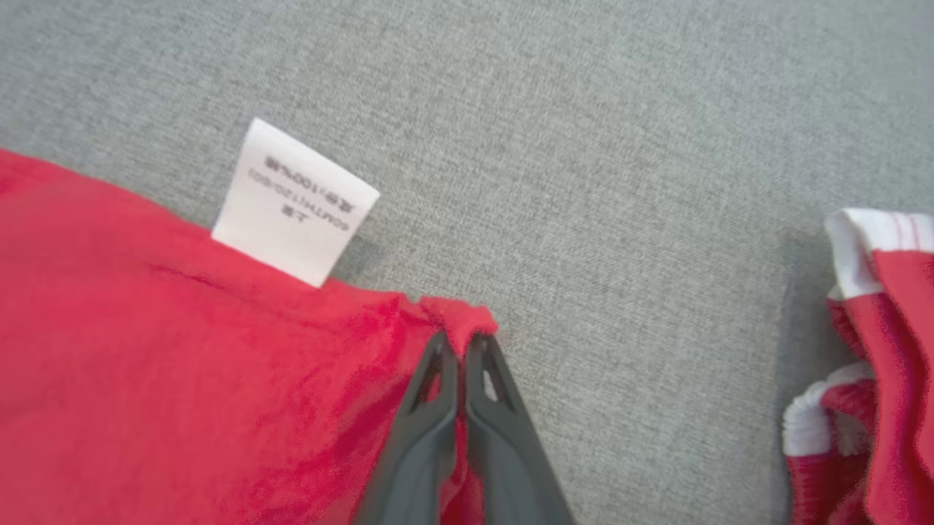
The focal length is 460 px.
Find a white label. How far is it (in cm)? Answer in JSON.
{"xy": [295, 202], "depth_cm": 9.2}
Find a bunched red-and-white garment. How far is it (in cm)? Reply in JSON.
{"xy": [920, 419], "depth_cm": 9.8}
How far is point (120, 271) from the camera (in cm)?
10.6
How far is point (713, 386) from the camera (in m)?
0.131
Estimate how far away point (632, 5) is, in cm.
15.2
